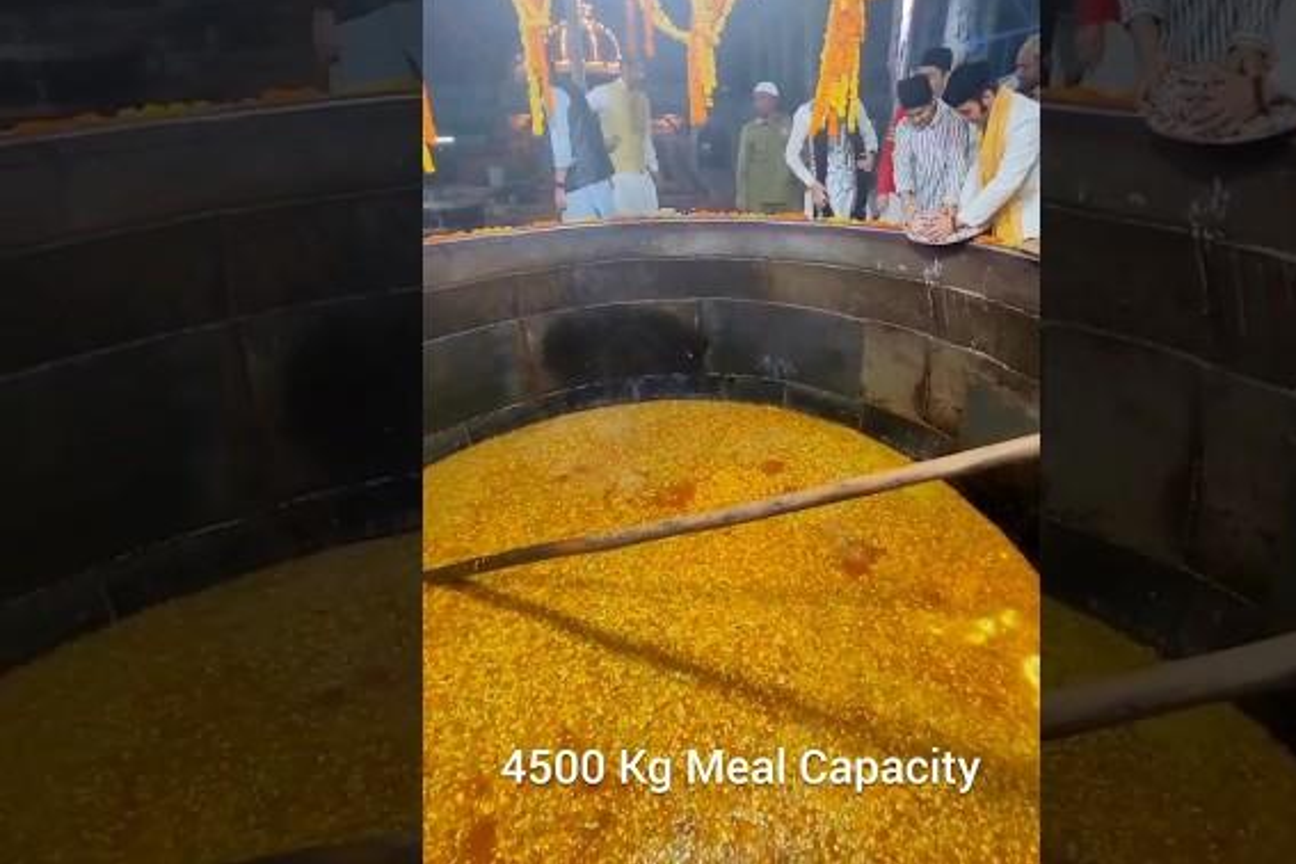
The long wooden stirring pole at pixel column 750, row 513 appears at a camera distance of three hundred forty-three centimetres.
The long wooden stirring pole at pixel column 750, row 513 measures seven centimetres across.
